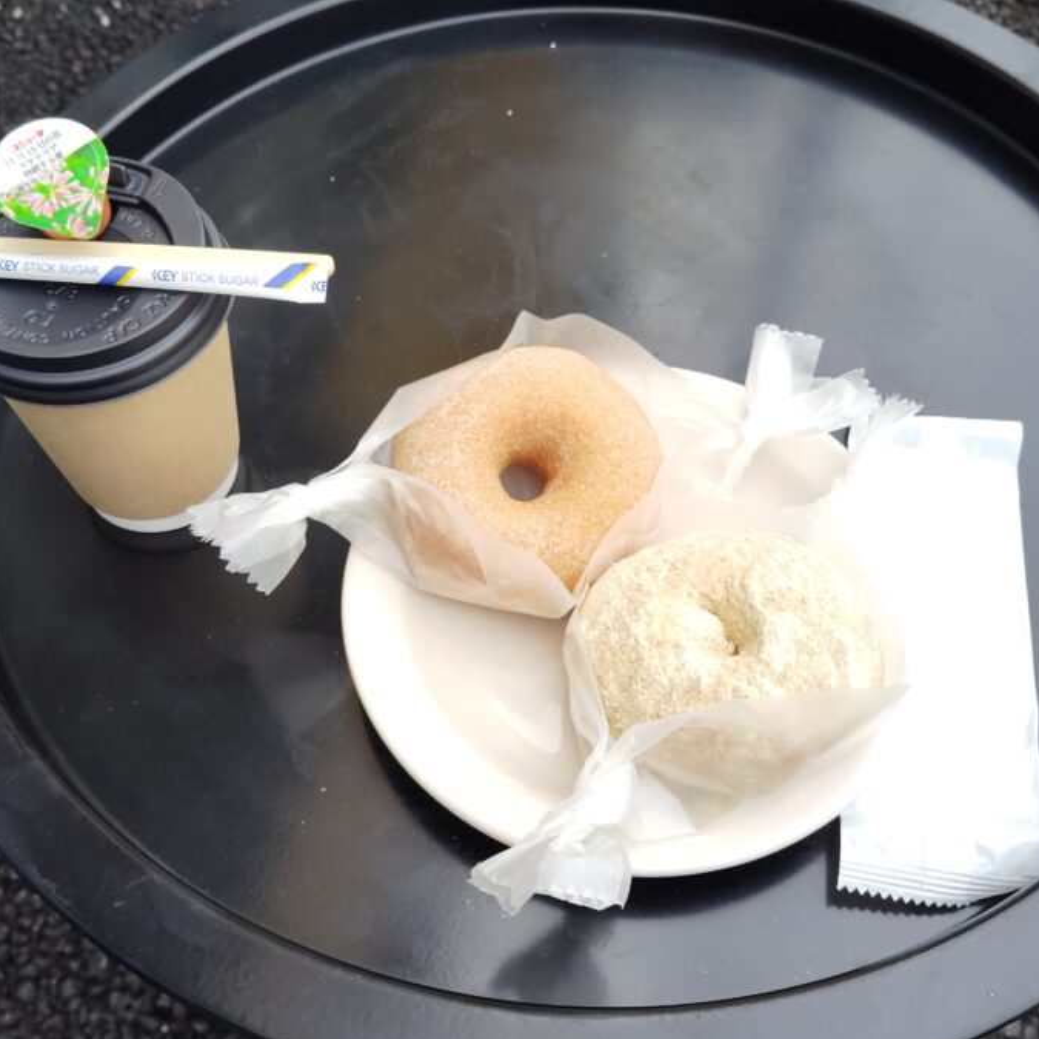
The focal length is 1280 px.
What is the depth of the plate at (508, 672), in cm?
39.0
